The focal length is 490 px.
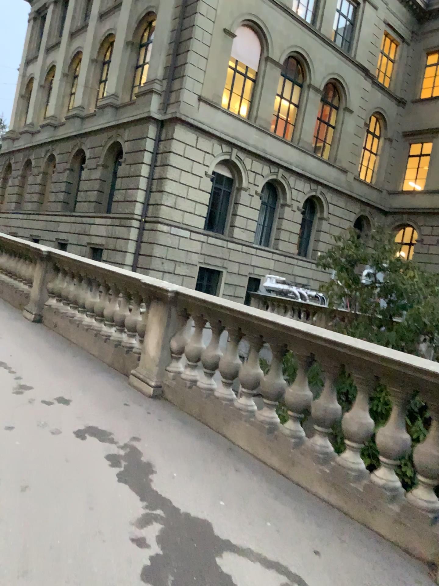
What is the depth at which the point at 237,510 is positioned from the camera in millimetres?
2867

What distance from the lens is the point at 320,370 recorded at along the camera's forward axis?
3445 mm

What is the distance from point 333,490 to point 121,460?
4.54 ft

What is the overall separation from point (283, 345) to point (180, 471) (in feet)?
3.82

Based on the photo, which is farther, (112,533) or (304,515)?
(304,515)

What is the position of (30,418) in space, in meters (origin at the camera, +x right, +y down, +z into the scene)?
(-1.40, 0.98, 3.64)

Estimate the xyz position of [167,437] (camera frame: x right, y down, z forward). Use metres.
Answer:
(-0.40, 1.15, 3.77)

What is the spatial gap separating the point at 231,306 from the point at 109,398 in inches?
56.5

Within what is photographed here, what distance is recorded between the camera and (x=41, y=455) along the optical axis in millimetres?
3115

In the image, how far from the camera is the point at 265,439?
142 inches

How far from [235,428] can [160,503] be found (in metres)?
1.13

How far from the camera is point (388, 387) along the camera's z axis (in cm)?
299

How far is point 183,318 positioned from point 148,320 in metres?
0.43

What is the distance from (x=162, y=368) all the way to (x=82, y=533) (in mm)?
2329

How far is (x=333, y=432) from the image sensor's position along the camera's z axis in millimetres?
3383

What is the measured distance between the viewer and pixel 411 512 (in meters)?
2.77

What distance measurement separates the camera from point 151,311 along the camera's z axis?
4797 millimetres

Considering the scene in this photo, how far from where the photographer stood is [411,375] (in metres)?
2.79

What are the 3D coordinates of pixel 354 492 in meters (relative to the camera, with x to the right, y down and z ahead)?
(0.83, 1.26, 3.02)
